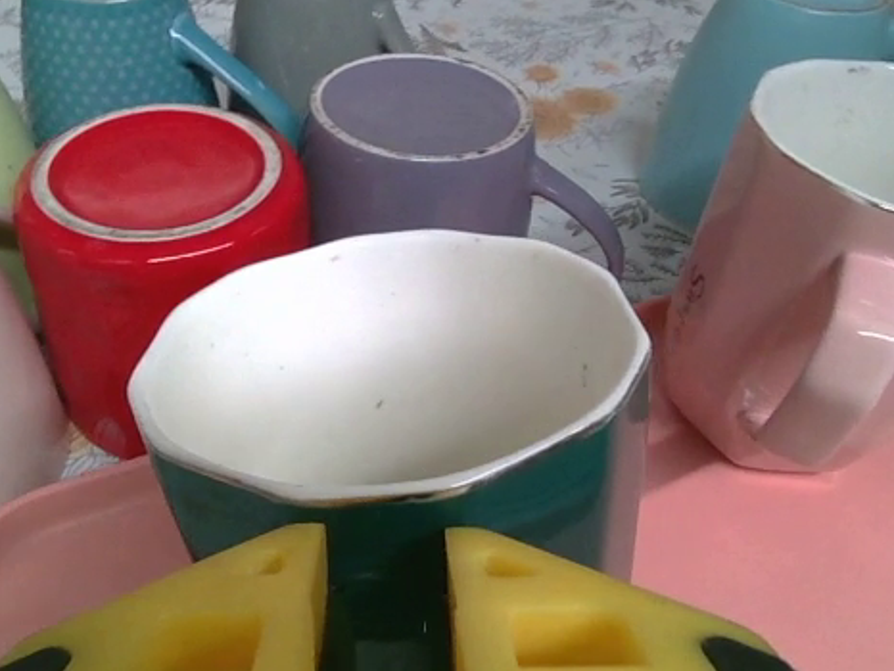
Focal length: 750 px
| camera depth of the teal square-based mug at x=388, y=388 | 14.8 cm |
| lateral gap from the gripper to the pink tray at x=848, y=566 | right 14.0 cm |
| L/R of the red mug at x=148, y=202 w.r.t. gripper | left |
